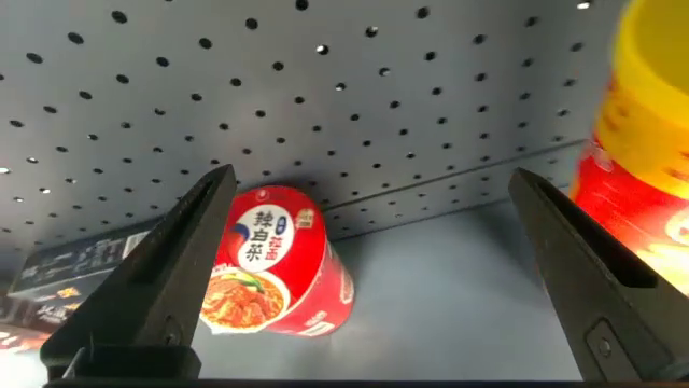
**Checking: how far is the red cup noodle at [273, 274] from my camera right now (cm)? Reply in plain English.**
About 21.5 centimeters from the camera.

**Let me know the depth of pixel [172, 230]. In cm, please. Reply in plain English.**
It's about 9.3 centimeters away.

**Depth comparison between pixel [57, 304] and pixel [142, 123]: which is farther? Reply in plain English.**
Pixel [57, 304] lies farther out.

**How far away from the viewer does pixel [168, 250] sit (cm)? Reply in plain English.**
8.9 centimeters, roughly.

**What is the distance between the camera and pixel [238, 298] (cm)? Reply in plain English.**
Around 21.4 centimeters.

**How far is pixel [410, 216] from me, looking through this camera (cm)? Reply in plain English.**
About 30.9 centimeters from the camera.

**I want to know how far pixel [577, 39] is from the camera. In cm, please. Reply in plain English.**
Roughly 18.1 centimeters.

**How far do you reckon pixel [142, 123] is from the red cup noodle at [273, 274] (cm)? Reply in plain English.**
~11.7 centimeters

